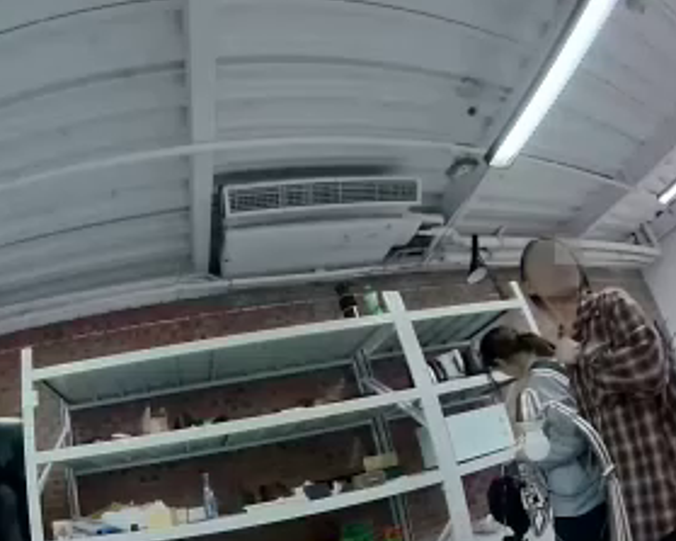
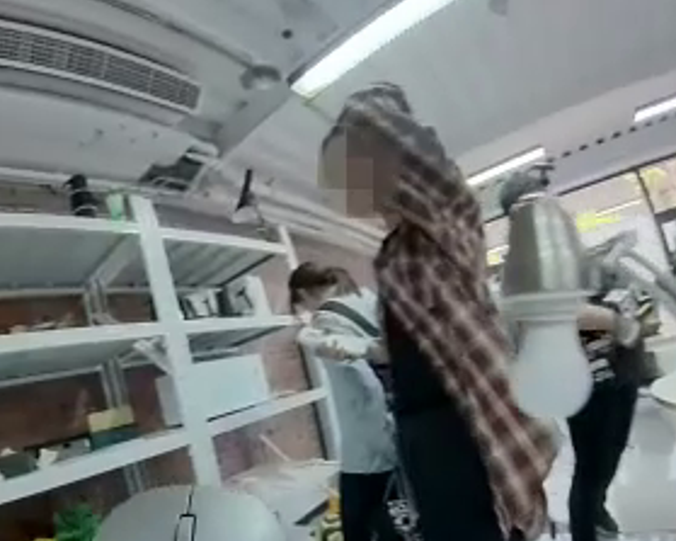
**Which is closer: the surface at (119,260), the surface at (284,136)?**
The surface at (119,260) is closer to the camera.

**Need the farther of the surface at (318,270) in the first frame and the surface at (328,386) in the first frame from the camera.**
The surface at (318,270) in the first frame is further away.

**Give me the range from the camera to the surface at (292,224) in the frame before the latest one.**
2.43 metres, roughly.

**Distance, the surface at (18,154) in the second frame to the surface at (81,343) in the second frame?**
My estimate is 1.27 metres.

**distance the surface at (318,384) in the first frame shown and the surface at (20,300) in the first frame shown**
Close to 2.35 metres.

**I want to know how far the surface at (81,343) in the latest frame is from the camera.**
Roughly 0.94 metres.

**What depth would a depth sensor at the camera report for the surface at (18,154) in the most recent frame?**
About 1.45 metres from the camera.

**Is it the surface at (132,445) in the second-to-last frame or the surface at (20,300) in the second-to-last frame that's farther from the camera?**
The surface at (20,300) in the second-to-last frame.

